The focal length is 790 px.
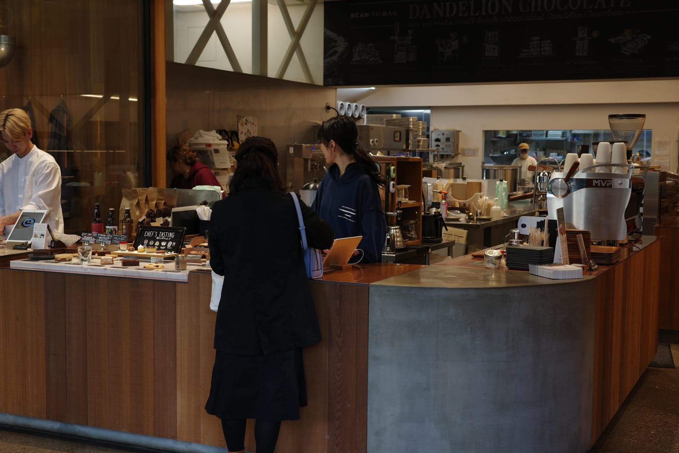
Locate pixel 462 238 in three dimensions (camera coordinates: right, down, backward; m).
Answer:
(1.16, 0.11, -7.48)

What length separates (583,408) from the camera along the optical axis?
3.53 metres

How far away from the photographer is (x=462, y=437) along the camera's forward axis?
3.25m

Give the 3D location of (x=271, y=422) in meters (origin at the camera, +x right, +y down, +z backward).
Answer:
(-0.27, 0.79, -3.21)

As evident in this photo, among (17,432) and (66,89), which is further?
(66,89)

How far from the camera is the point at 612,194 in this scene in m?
4.32

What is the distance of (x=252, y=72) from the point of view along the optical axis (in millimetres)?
8585

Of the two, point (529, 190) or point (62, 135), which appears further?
point (529, 190)

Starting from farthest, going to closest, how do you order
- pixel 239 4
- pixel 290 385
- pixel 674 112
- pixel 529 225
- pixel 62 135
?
pixel 674 112 → pixel 239 4 → pixel 62 135 → pixel 529 225 → pixel 290 385

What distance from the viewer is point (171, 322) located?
3.67 metres

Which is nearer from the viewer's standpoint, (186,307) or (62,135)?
(186,307)

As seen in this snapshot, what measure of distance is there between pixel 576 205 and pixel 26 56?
396 cm

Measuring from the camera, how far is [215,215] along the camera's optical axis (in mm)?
3147

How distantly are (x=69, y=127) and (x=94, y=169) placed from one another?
0.41 meters

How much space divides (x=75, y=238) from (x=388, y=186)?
2389 millimetres

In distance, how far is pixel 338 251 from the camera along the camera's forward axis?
3660mm

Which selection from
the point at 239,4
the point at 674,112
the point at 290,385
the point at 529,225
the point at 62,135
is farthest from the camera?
the point at 674,112

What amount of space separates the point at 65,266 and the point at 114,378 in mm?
617

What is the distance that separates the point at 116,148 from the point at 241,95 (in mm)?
2235

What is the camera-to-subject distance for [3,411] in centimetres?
409

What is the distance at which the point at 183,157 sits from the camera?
714 centimetres

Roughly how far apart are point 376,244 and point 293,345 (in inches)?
44.8

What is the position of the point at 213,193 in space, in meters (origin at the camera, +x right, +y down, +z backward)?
(-0.85, -0.22, -5.38)
